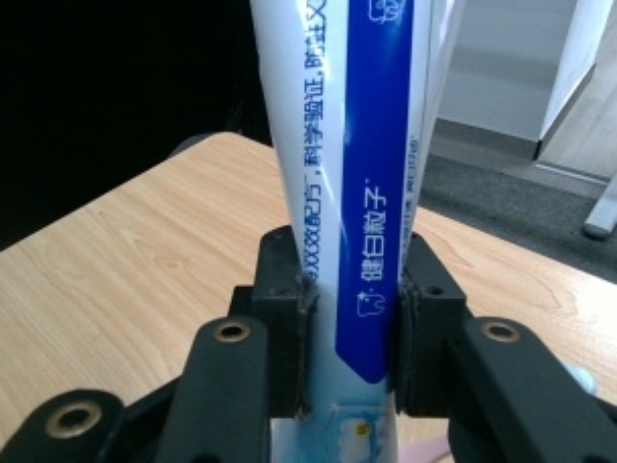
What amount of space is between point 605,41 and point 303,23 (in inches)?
106.33

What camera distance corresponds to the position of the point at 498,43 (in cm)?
136.7

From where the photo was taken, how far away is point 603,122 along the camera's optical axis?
5.348ft

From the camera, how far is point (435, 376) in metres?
0.078

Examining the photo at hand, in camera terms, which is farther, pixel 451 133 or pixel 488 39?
pixel 451 133

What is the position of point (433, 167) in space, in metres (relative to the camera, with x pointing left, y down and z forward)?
(-0.428, -0.220, 1.527)

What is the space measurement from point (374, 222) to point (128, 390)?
11.57 inches

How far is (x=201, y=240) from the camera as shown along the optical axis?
0.426m

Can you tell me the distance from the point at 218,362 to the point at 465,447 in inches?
1.62

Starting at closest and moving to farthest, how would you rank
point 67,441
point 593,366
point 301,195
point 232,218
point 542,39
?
point 67,441
point 301,195
point 593,366
point 232,218
point 542,39

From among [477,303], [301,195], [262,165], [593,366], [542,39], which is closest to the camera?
[301,195]

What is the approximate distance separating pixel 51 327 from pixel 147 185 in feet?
0.655

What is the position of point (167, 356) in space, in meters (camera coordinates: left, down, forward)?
(0.106, 0.094, 0.328)

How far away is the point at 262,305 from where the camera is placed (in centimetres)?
7.5

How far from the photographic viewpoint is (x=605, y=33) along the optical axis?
2235 mm

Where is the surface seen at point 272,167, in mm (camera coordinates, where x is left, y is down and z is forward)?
(41, -74, 512)

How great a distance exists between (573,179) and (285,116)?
1.586 metres

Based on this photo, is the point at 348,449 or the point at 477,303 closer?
the point at 348,449

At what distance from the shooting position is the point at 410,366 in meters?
0.078

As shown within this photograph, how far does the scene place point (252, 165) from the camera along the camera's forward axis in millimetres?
518

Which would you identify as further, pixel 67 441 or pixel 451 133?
pixel 451 133

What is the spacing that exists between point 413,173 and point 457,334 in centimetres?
2.8

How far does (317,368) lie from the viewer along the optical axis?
8.3 cm
